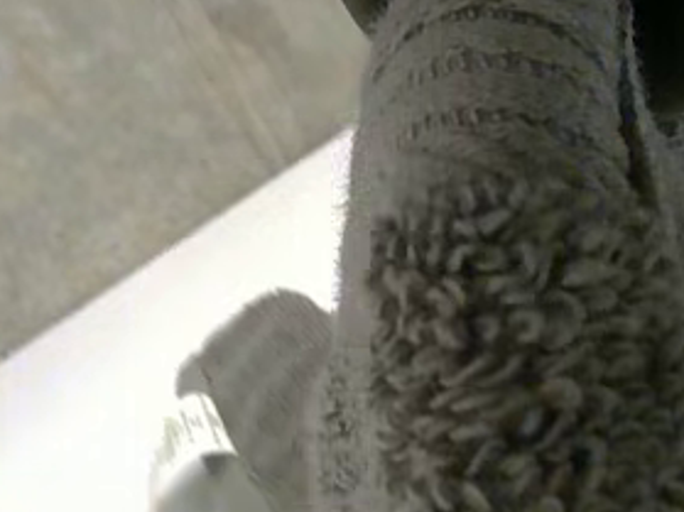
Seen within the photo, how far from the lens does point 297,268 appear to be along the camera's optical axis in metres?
0.527

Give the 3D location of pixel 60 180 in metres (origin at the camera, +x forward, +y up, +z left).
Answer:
(0.666, 0.052, 0.187)

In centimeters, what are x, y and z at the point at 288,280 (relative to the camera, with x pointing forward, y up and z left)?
(51.9, -1.2, 2.7)

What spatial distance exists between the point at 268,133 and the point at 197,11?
0.329ft

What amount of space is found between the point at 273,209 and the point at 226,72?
0.379 ft

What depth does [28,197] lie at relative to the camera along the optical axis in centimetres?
66.1

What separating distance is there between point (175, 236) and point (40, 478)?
267mm

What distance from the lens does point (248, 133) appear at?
70.8 centimetres

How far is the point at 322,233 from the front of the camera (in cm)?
55.6

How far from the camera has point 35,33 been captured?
0.644m

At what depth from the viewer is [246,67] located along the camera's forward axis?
699 mm

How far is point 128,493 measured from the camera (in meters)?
0.400

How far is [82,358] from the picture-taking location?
1.916 feet

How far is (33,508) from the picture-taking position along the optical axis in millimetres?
436

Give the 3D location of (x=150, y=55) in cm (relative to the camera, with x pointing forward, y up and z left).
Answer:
(67.3, 13.9, 13.0)
